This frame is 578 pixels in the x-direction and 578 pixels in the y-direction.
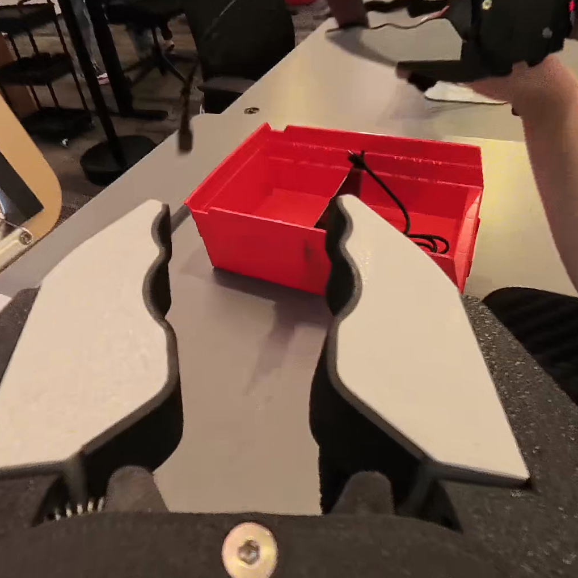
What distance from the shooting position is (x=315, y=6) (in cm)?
422.0

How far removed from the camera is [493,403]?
7.6 centimetres

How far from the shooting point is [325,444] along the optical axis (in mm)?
81

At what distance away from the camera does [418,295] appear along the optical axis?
0.094m

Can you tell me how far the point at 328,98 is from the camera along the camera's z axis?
3.217 feet

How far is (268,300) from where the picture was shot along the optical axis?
1.710ft

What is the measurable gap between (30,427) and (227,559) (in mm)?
34

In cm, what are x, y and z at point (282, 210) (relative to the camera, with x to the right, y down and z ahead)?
(-1.1, -11.4, 63.5)

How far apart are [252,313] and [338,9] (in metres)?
0.318

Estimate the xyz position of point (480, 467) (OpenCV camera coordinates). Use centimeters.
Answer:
(2.6, 2.3, 6.8)

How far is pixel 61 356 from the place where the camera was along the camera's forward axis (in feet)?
0.249

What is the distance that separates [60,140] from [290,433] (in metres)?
2.640

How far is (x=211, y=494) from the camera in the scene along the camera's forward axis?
1.237 ft

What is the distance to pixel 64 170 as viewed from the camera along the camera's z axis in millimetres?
2227

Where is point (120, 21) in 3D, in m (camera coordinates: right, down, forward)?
(-1.048, -1.668, 2.577)

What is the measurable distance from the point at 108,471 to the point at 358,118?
93.7cm
